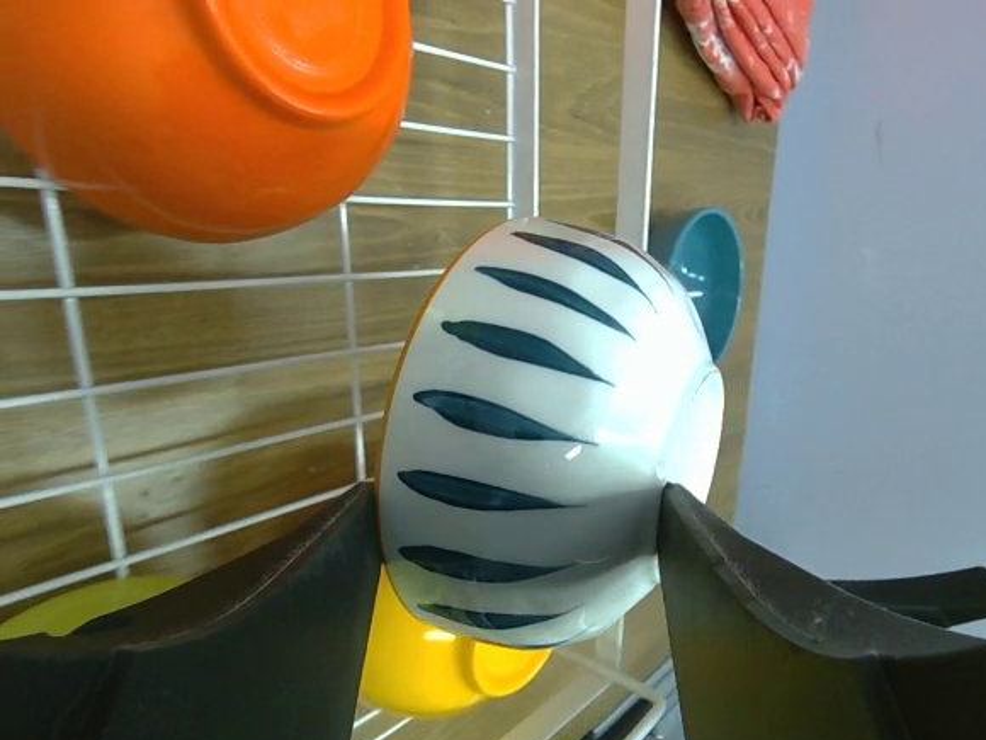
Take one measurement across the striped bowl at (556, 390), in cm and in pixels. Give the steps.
Physical size ≈ 9.5 cm
Edge pixels: (499, 642), (601, 235)
Apparent size = √((601 − 499)² + (642 − 235)²) = 420 px
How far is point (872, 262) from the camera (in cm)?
61.3
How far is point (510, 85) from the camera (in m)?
0.27
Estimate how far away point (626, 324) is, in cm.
13.9
